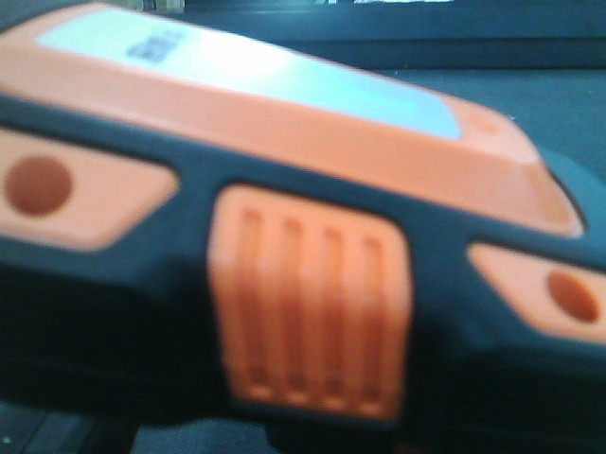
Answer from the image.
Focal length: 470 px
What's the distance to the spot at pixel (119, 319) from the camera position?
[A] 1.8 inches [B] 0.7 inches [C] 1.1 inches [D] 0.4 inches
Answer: A
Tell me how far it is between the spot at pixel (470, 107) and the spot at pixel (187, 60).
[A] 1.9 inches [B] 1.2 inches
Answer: A
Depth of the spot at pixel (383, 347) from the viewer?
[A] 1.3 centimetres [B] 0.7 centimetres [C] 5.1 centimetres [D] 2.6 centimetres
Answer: C
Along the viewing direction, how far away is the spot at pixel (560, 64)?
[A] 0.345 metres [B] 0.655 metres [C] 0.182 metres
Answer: B
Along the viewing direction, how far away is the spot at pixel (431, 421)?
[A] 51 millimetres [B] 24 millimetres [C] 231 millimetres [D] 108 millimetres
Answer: A
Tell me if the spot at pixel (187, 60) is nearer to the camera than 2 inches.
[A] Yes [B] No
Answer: B
